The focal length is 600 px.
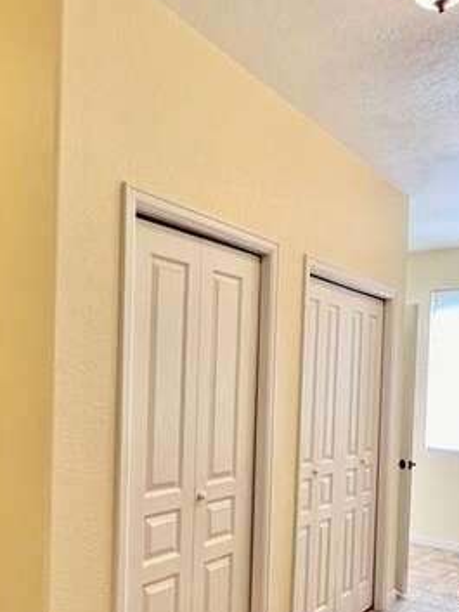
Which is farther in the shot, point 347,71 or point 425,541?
point 425,541

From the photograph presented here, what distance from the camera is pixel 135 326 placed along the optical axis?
6.76 ft

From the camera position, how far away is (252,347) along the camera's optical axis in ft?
8.84

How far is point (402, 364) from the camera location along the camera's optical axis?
4195mm

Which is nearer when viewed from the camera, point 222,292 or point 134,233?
point 134,233

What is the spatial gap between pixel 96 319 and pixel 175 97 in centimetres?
91

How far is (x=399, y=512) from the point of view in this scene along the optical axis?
4197 mm

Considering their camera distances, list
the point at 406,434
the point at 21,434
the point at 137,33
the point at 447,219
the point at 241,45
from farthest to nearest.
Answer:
1. the point at 447,219
2. the point at 406,434
3. the point at 241,45
4. the point at 137,33
5. the point at 21,434

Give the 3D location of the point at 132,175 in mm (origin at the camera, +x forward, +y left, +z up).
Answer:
(2054, 339, 404)

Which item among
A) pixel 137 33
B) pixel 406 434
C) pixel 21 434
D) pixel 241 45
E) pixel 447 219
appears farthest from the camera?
pixel 447 219

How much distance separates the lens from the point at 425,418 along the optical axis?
585 cm

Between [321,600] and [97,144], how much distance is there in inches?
105

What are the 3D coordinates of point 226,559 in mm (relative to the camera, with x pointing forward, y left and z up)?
(2467, 22, -1116)

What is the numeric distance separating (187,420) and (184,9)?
147cm

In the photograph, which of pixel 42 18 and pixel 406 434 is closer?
pixel 42 18

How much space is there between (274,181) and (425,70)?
727 mm

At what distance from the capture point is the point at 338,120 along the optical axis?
322 cm

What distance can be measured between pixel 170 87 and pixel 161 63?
0.27 feet

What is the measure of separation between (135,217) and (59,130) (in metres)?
0.39

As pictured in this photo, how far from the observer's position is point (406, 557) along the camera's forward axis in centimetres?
419

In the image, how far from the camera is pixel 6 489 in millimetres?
1768

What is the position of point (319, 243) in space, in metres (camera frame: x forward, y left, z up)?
(3.20, -0.42, 0.27)

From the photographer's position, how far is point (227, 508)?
2.50 meters
